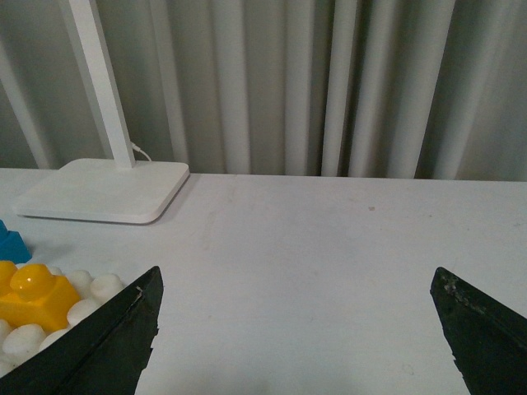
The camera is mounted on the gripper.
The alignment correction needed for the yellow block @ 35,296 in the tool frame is 7.0 in to the left and 4.5 in down.
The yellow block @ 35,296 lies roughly 9.2 in from the fingertips.
